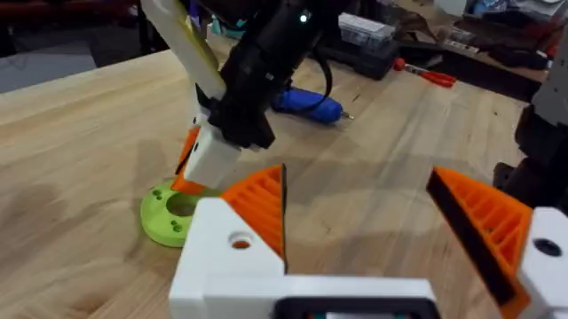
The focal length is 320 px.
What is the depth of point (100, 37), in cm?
275.2
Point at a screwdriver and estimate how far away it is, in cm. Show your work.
Pixel: (296, 100)
Opposite edges: (310, 119), (317, 93)
Span in pixels = √((317 - 310)² + (119 - 93)²) = 27 px
True span ≈ 4.5 cm
Depth = focal length · true span / span in pixels = 320 · 4.5 / 27 = 53.3 cm
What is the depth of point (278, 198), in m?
0.172
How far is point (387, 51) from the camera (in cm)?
78.4
